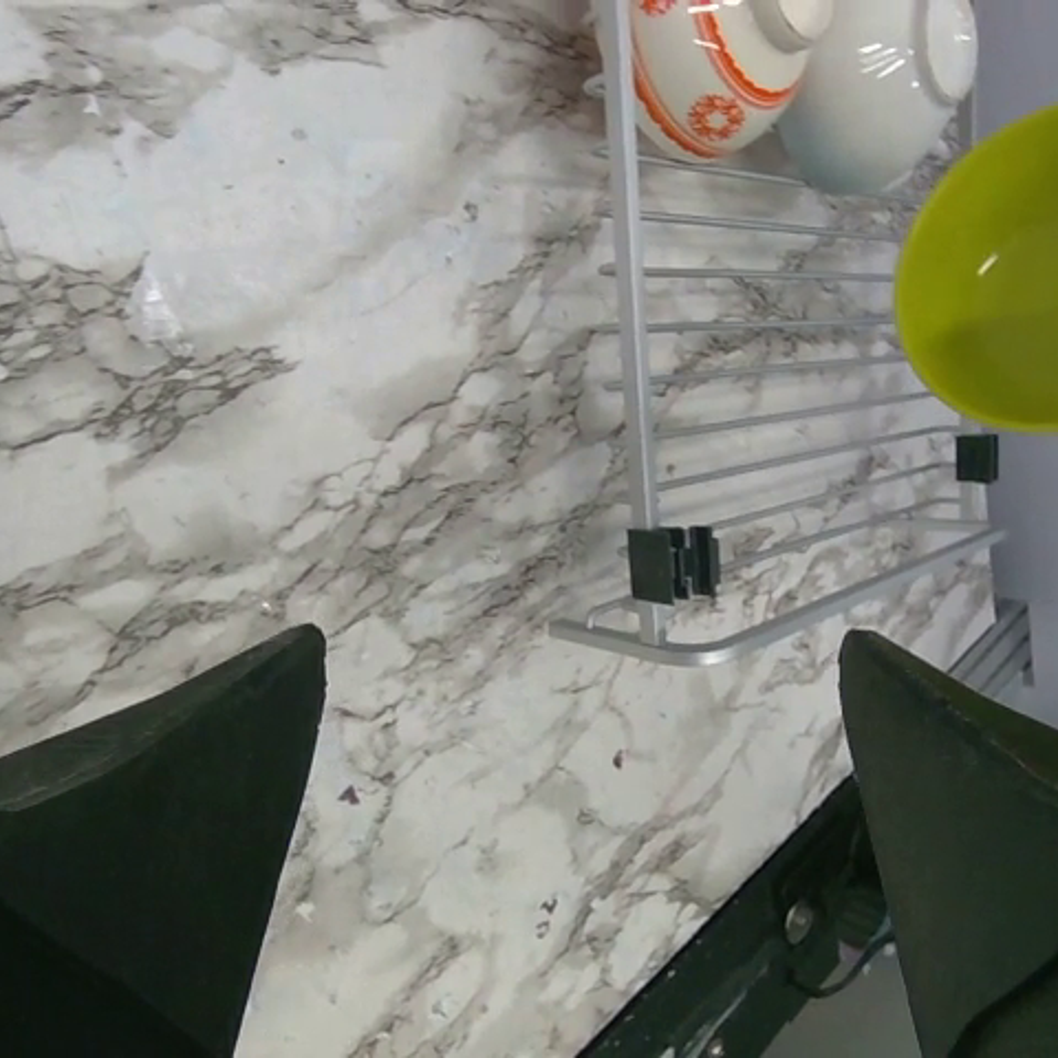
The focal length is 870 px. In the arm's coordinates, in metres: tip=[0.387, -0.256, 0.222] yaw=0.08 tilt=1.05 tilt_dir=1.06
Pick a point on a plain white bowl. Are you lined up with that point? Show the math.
Plain white bowl: pixel (878, 78)
Where the gripper would land, going straight down: (182, 565)
Gap right in the image: about 0.272 m
Gap up in the image: about 0.214 m
Image right, in the arm's axes = (cos(yaw), sin(yaw)) = (cos(0.08), sin(0.08)) = (0.997, 0.080)
Image up, in the arm's axes = (-sin(yaw), cos(yaw)) = (-0.080, 0.997)
Move = gap right * image right + gap up * image up = 0.272 * (0.997, 0.080) + 0.214 * (-0.080, 0.997) = (0.254, 0.235) m
Target = tip + move = (0.387, -0.256) + (0.254, 0.235) = (0.641, -0.021) m
Distance to move = sqrt(0.254^2 + 0.235^2) = 0.346 m
Lined up (within 0.02 m)? 0.346 >= 0.02, so no
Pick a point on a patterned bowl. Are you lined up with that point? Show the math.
Patterned bowl: pixel (713, 67)
Where the gripper would land, going straight down: (182, 565)
Gap right in the image: about 0.170 m
Gap up in the image: about 0.189 m
Image right, in the arm's axes = (cos(yaw), sin(yaw)) = (cos(0.08), sin(0.08)) = (0.997, 0.080)
Image up, in the arm's axes = (-sin(yaw), cos(yaw)) = (-0.080, 0.997)
Move = gap right * image right + gap up * image up = 0.170 * (0.997, 0.080) + 0.189 * (-0.080, 0.997) = (0.154, 0.202) m
Target = tip + move = (0.387, -0.256) + (0.154, 0.202) = (0.541, -0.054) m
Distance to move = sqrt(0.154^2 + 0.202^2) = 0.254 m
Lined up (within 0.02 m)? 0.254 >= 0.02, so no
